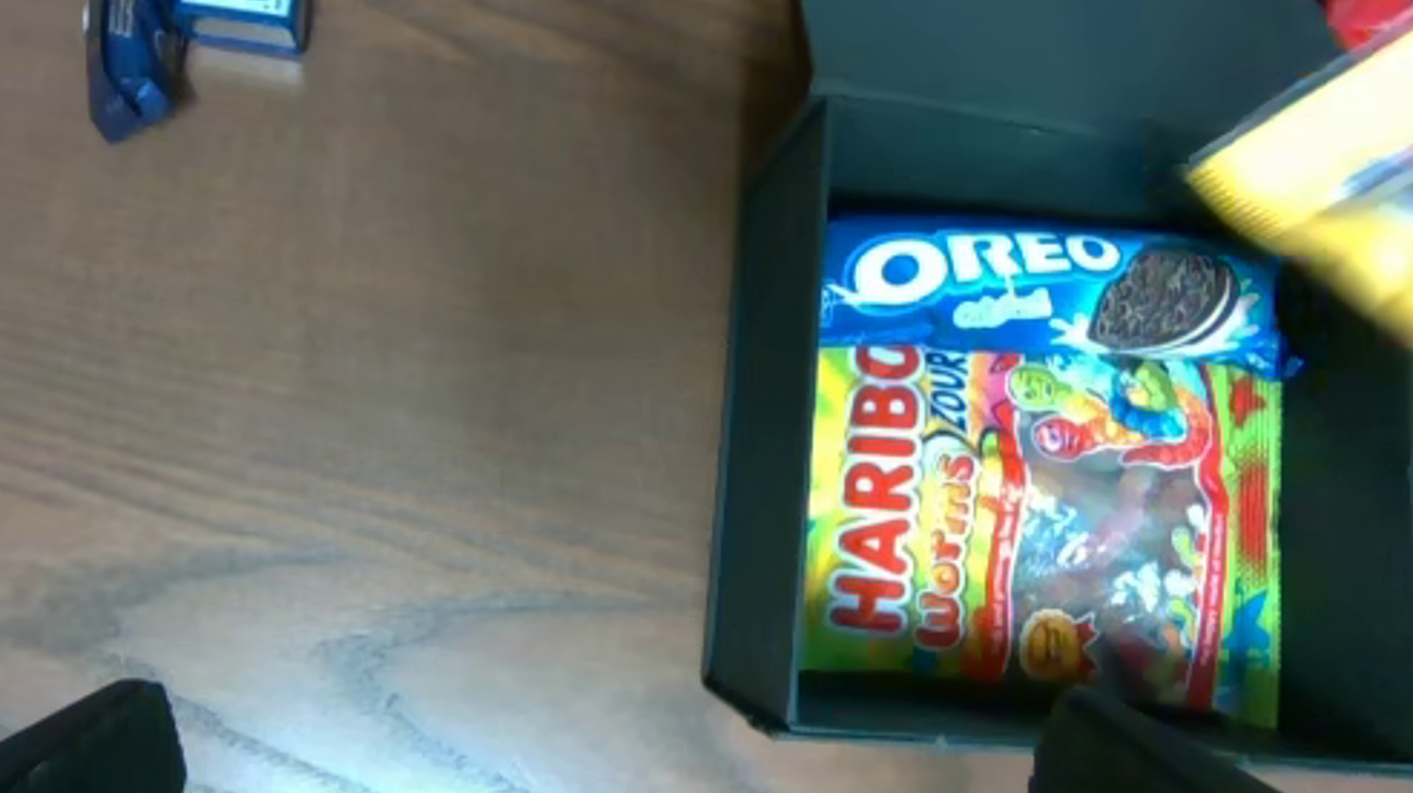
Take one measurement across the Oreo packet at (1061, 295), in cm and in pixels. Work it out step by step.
Real size ≈ 4.2 cm
Endpoints: (1057, 355), (1067, 229)
Apparent size = √((1067 − 1057)² + (355 − 229)²) = 126 px
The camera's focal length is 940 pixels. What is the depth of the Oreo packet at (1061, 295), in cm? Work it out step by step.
Depth = focal length × real size / apparent size = 940 × 4.2 / 126 = 31.3 cm
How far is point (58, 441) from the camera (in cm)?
30.6
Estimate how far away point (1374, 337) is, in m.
0.299
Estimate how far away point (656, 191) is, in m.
0.342
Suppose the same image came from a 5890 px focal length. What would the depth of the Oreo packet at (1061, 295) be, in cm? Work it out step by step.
Depth = focal length × real size / apparent size = 5890 × 4.2 / 126 = 196.3 cm
